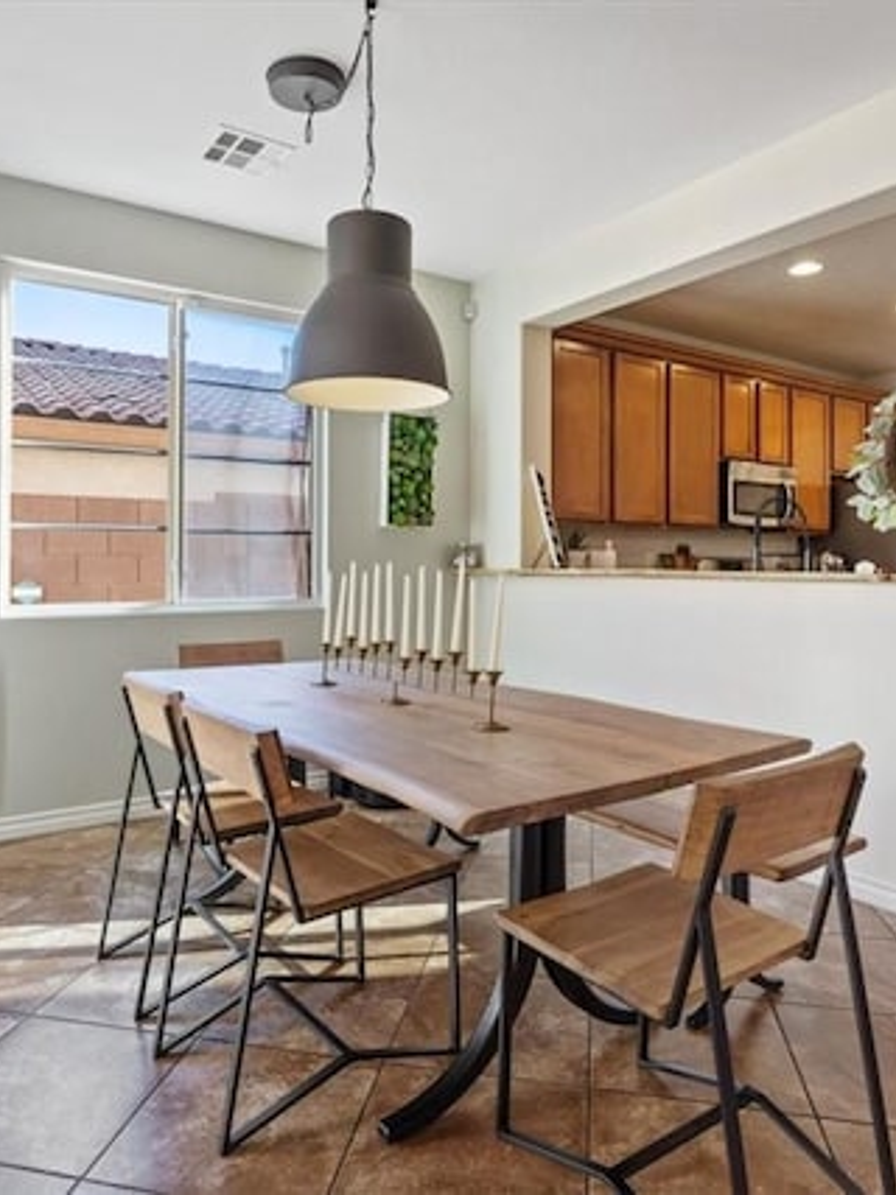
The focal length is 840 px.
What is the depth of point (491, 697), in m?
2.057
